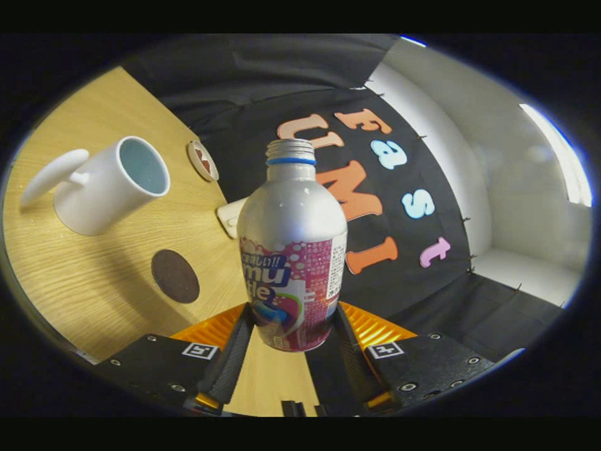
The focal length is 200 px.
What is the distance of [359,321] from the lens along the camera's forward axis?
109 mm

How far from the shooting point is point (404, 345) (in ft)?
0.23

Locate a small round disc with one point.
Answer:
(203, 160)

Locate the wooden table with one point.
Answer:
(88, 281)

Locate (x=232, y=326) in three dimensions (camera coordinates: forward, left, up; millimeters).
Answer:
(102, 40, -70)

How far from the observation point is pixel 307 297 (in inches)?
4.20

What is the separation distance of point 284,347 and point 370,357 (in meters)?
0.08

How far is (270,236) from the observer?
97 millimetres

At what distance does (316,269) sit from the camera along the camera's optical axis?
103mm

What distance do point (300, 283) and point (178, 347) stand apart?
0.244ft

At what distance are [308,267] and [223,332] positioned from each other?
6.6 centimetres

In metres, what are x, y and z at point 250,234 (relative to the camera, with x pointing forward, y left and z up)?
(0.102, 0.026, -0.005)

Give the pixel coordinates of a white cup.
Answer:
[111,185]

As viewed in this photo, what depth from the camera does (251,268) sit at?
107 millimetres

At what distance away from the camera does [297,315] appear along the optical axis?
0.357ft

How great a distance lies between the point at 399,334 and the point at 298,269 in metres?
0.07

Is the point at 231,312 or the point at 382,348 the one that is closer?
the point at 382,348

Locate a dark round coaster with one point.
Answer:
[174,276]

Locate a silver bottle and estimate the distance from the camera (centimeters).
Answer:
[292, 250], 9.7 centimeters

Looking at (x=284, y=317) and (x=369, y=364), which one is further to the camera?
(x=284, y=317)

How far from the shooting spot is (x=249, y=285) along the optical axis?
0.12m

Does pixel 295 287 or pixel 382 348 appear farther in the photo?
pixel 295 287
